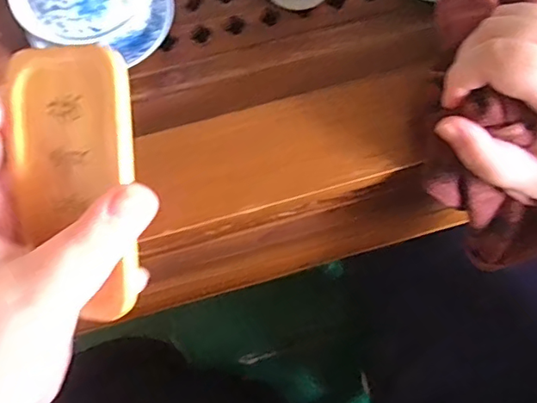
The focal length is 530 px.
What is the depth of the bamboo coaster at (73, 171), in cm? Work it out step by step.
Opposite edges: (71, 45), (87, 321)
Real size ≈ 11.0 cm
Apparent size = √((87 − 71)² + (321 − 45)²) = 276 px
Distance from the camera = focal length × real size ÷ apparent size = 530 × 11.0 ÷ 276 = 21.1 cm
